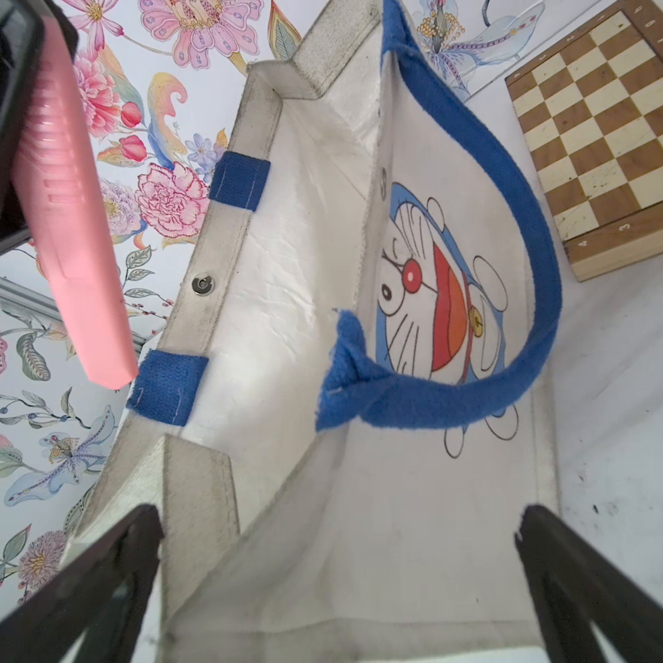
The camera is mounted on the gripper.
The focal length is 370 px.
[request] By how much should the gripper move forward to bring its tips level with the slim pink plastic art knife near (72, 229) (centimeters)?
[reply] 8.2 cm ahead.
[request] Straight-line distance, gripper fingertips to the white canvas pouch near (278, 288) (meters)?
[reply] approx 0.193 m
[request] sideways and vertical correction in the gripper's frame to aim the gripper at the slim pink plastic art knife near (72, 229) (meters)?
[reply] Go 0.106 m left and 0.052 m up.
